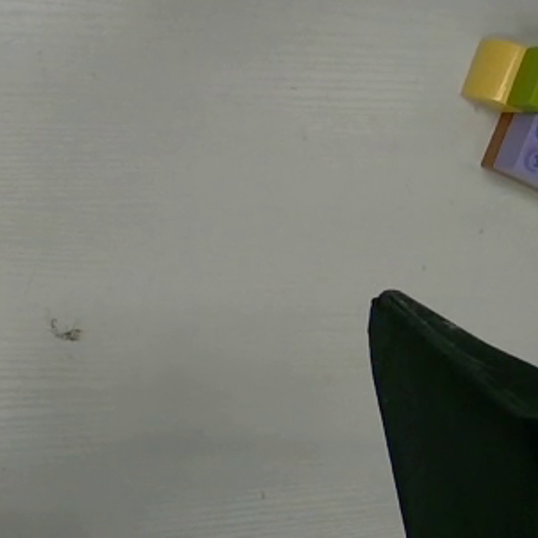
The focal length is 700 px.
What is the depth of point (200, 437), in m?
0.374
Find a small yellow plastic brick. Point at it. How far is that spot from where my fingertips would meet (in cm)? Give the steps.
Where the fingertips would meet: at (166, 301), depth ≈ 14.9 cm
Small yellow plastic brick: at (494, 68), depth ≈ 36.4 cm
Forward = object depth - fingertip depth = 36.4 - 14.9 = 21.5 cm
Right of the fingertips ≈ 16.4 cm
Down from the fingertips ≈ -9.8 cm
Distance = √(forward² + right² + down²) = √(21.5² + 16.4² + (-9.8)²) = 28.8 cm
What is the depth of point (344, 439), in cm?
39.2
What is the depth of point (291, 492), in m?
0.390
